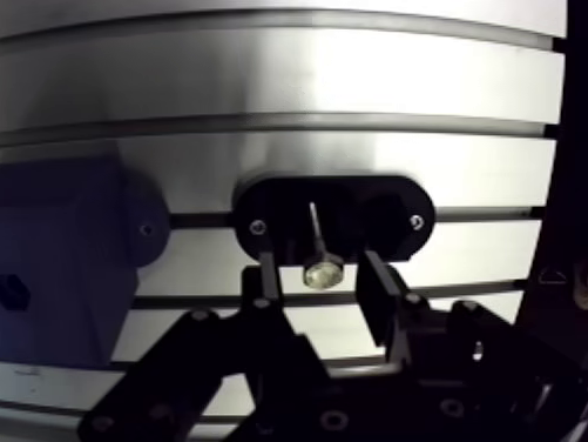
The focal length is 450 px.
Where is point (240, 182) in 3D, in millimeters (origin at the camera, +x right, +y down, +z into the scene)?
(-26, -19, 220)

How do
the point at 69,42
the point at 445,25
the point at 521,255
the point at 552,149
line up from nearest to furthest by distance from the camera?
the point at 69,42 → the point at 445,25 → the point at 552,149 → the point at 521,255

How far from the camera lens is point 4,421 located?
0.277 m

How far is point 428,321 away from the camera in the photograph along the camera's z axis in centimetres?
12.6

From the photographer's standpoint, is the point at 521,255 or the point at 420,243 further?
the point at 521,255

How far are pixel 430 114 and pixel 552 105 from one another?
80 mm

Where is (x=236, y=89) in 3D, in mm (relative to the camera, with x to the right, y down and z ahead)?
(-26, -61, 203)

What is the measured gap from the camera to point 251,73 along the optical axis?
0.200 metres

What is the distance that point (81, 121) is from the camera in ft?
0.653

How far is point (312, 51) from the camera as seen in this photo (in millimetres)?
199

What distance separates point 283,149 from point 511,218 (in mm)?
144

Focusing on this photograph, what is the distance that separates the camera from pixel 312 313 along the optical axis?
25.6 cm

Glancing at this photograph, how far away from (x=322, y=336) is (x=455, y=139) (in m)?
0.137

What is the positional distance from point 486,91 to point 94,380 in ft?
0.966

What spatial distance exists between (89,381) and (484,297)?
26.3cm

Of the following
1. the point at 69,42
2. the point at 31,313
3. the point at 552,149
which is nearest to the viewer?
the point at 31,313

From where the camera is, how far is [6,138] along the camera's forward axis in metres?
0.202

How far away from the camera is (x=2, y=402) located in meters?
0.272

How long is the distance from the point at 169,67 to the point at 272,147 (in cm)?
6.2

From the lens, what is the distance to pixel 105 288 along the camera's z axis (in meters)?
0.178

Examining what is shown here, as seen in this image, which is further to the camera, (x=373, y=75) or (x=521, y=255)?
(x=521, y=255)

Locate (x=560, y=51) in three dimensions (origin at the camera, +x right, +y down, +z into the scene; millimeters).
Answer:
(159, -98, 218)

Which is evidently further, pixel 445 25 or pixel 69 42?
pixel 445 25
